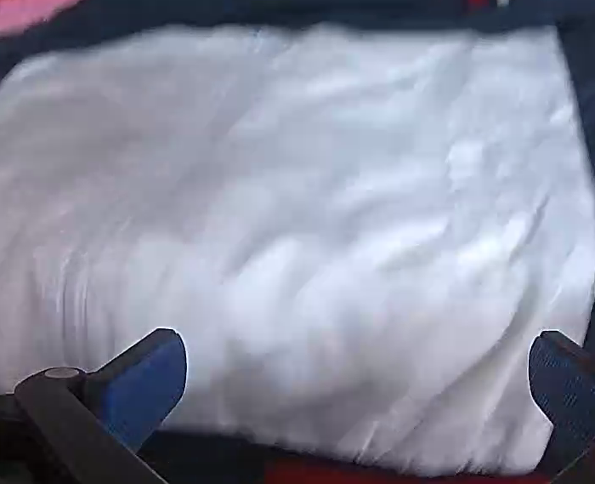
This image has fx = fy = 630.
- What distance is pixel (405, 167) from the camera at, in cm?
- Roughly 26.9 cm.
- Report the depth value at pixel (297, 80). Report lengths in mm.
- The depth is 351 mm.
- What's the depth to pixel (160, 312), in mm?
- The depth is 221 mm.
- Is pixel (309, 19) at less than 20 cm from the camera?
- no
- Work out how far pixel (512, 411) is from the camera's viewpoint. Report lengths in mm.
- The camera is 194 mm from pixel (512, 411).
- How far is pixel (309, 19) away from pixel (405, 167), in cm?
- Roughly 19.6 cm.
